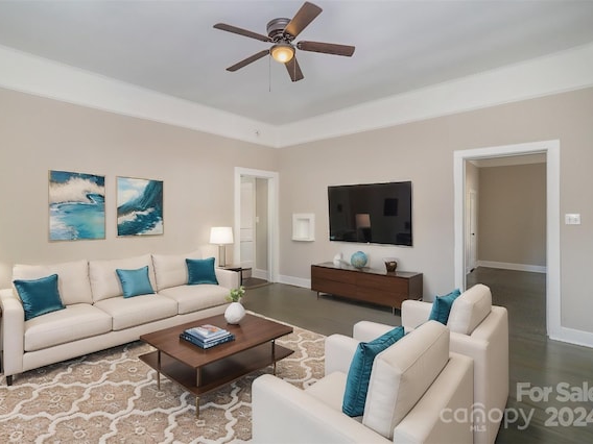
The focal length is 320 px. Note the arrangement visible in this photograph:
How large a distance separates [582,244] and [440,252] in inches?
59.9

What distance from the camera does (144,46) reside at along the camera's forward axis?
11.3ft

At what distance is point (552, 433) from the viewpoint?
2156mm

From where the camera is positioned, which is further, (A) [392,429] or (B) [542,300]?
(B) [542,300]

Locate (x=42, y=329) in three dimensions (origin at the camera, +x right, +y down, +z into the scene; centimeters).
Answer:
(-225, 95, 283)

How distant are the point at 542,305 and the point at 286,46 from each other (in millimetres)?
5253

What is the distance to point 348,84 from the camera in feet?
14.9

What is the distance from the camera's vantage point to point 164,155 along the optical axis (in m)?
4.86

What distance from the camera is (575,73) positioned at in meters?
3.66

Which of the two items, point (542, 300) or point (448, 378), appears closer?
point (448, 378)

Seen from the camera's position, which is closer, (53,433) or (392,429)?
(392,429)

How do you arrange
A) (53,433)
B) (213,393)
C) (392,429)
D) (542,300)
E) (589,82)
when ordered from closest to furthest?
(392,429), (53,433), (213,393), (589,82), (542,300)

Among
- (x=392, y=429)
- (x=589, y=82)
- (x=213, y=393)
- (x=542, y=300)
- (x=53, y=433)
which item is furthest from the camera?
(x=542, y=300)

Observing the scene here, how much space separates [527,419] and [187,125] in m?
5.28

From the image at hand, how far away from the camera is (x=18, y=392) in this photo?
257 centimetres

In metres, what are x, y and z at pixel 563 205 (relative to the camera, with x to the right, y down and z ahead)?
(3.02, -0.18, 3.75)

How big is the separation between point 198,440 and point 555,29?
473 cm

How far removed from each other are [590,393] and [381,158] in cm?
367

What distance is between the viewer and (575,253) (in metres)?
3.70

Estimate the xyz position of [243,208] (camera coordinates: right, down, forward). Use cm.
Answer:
(-125, -31, 763)

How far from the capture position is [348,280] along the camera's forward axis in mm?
5131

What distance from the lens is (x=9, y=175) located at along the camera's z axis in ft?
11.5

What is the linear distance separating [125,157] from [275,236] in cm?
319
